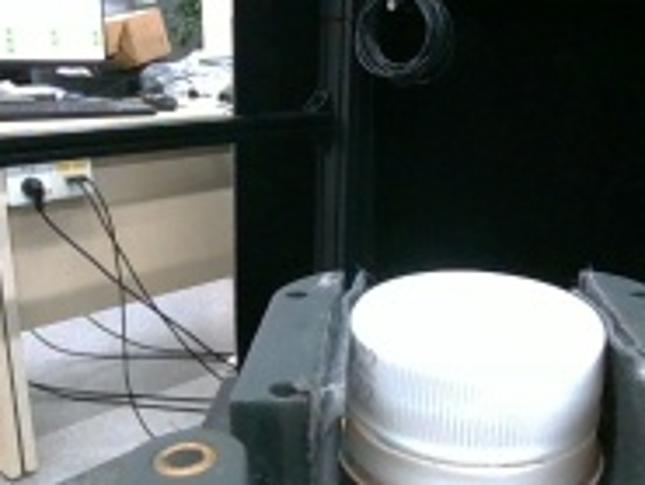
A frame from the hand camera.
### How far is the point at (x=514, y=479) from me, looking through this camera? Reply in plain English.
Along the camera's viewing axis, the point at (x=514, y=479) is 0.08 meters out.

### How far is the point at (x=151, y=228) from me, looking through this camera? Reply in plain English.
Along the camera's viewing axis, the point at (x=151, y=228) is 1.72 meters out.

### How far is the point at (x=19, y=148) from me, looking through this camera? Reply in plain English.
Along the camera's viewing axis, the point at (x=19, y=148) is 1.02 meters out.

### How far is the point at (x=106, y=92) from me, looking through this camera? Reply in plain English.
Along the camera's viewing axis, the point at (x=106, y=92) is 1.97 meters out.

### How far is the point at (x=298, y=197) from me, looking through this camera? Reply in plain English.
Along the camera's viewing axis, the point at (x=298, y=197) is 1.46 meters out.

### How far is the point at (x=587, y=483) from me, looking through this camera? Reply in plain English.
Along the camera's viewing axis, the point at (x=587, y=483) is 0.08 meters out.

